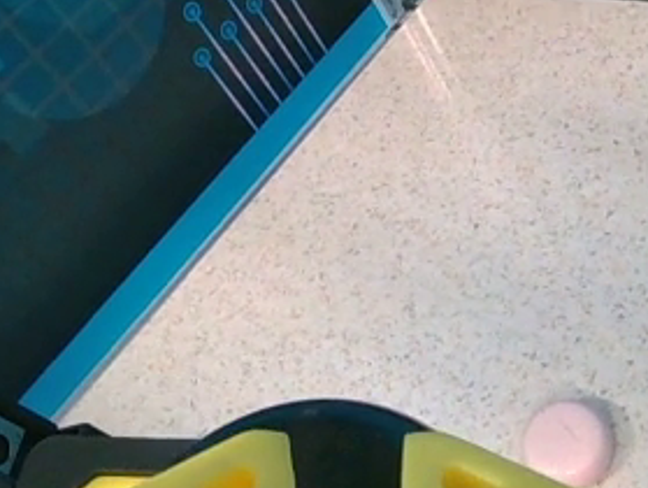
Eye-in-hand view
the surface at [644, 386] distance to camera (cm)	52
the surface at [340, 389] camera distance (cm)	62
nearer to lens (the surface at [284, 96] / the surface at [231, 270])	surface at [231, 270]
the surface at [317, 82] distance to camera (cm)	88
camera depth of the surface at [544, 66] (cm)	73
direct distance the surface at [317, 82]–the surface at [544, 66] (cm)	24
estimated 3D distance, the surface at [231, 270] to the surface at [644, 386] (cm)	35
